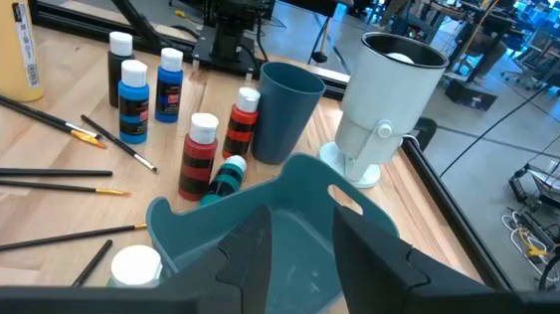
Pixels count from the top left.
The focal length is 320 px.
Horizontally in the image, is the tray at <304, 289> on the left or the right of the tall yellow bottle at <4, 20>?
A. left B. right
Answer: B
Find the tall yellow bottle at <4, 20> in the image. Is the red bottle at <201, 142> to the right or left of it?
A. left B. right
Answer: B
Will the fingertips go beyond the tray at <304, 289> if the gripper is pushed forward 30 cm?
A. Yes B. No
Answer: A
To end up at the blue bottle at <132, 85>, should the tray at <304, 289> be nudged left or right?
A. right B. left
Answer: B
